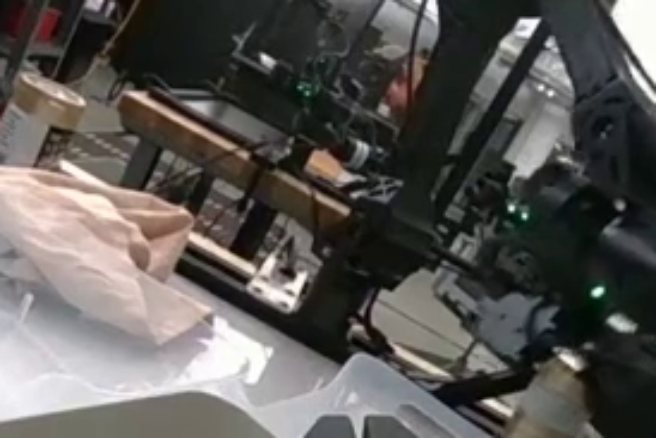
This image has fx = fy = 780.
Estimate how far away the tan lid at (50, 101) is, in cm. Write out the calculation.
True size ≈ 5.7 cm
Edges: (15, 84), (80, 116)
Size in the image = √((80 − 15)² + (116 − 84)²) = 72 px
Depth = focal length × true size / size in the image = 780 × 5.7 / 72 = 61.8 cm
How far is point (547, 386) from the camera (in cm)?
69.8
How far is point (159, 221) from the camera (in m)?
0.661
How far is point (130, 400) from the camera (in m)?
0.322
